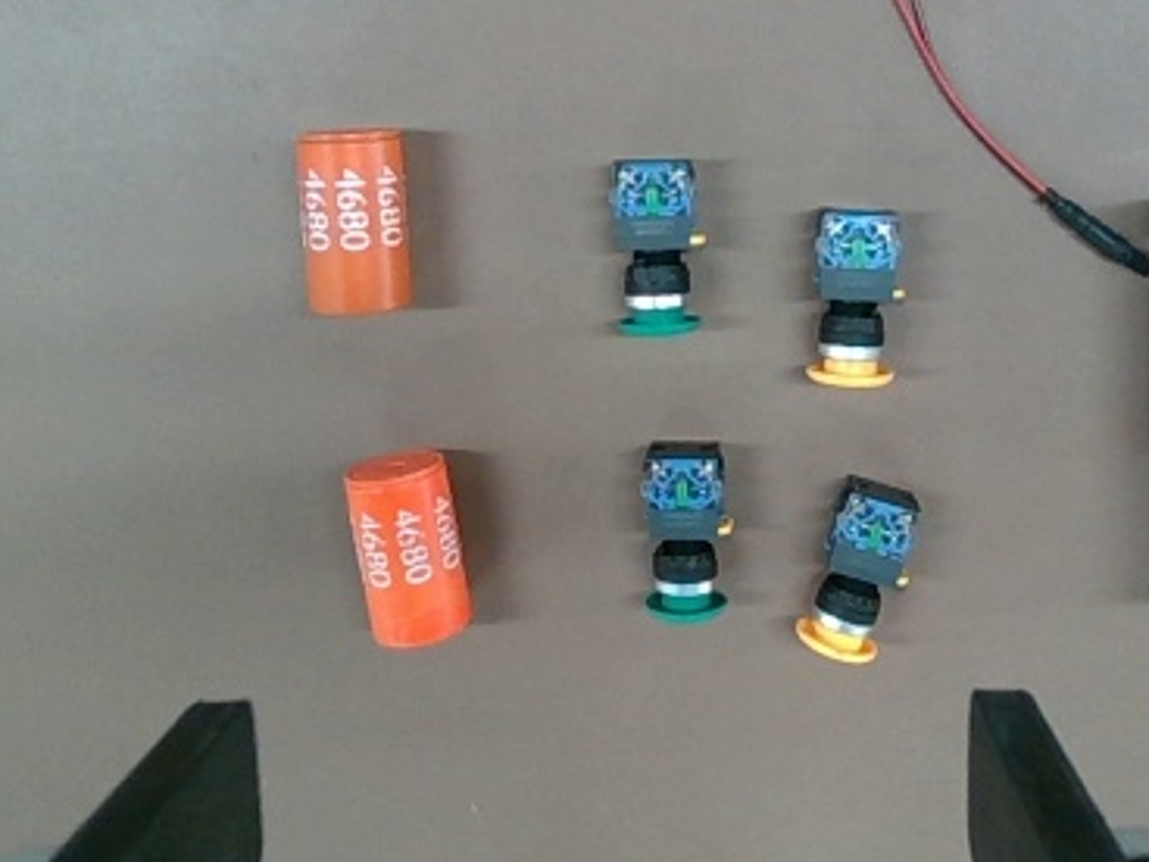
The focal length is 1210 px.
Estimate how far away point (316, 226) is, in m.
0.52
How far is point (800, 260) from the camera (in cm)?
55.6
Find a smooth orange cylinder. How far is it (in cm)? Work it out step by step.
Position in the image: (398, 495)
Edges: (390, 454), (428, 644)
Span in pixels = √((428 − 390)² + (644 − 454)²) = 194 px
Physical span ≈ 8.7 cm
Distance from the camera = focal length × physical span / span in pixels = 1210 × 8.7 / 194 = 54.3 cm
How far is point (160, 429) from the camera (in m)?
0.58
